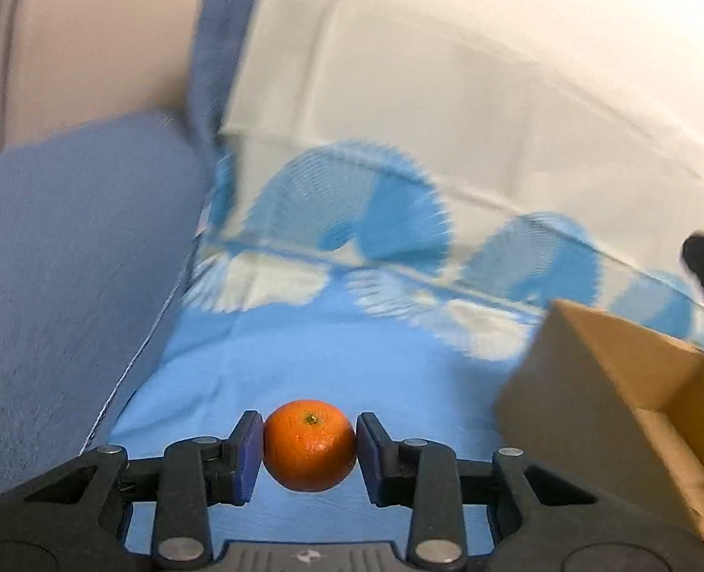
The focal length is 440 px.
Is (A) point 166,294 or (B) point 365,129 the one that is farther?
(B) point 365,129

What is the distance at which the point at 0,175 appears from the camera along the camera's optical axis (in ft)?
0.70

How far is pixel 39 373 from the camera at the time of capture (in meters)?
0.16

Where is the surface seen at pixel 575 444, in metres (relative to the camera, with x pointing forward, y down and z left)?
(0.291, 0.118, -0.176)

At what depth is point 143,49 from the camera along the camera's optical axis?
24.43 inches

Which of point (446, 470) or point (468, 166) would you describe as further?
point (468, 166)

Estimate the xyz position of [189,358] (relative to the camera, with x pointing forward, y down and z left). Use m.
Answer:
(0.367, 0.063, 0.144)

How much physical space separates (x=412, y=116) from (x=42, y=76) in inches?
27.02

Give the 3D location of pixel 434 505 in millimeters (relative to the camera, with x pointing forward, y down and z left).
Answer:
(73, 40, -16)

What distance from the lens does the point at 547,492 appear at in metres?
0.08

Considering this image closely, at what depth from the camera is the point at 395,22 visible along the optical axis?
51.2 cm

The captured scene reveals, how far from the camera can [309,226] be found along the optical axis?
56.2 centimetres

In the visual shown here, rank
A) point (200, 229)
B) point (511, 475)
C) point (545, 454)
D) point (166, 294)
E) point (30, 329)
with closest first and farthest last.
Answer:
point (511, 475) → point (30, 329) → point (545, 454) → point (166, 294) → point (200, 229)

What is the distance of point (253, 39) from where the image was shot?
1.634 ft

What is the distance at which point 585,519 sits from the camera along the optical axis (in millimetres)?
62

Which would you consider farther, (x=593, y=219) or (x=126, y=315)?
(x=593, y=219)

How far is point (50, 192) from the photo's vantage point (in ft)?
0.74

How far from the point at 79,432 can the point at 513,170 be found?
23.42 inches

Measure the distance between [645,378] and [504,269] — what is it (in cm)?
26.0

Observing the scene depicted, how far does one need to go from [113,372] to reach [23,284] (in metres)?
0.11

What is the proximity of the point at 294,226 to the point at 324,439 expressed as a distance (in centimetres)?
45.1

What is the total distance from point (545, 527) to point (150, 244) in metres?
0.32

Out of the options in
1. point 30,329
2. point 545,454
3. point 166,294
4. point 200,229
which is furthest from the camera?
point 200,229
